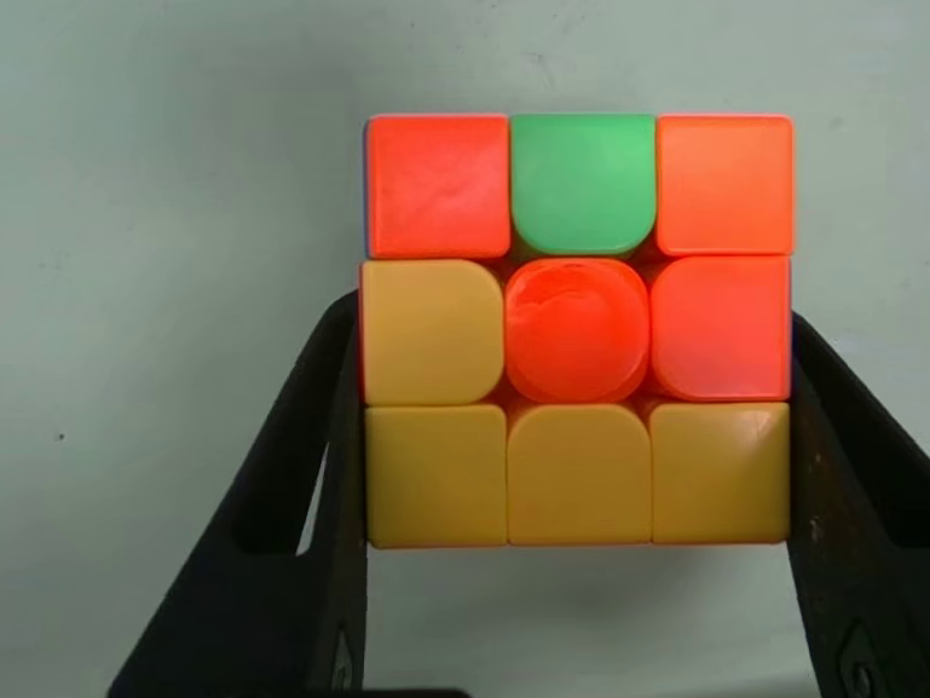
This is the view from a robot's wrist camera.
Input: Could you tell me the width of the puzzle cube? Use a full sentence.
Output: Width-wise, the puzzle cube comes in at 2.0 cm.
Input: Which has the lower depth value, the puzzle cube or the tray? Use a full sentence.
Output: Weighing the puzzle cube against the tray for camera distance, the nearer is the puzzle cube.
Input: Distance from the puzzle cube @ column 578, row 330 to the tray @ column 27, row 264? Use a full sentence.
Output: The vector from the tray to the puzzle cube has a length of 13.6 cm.
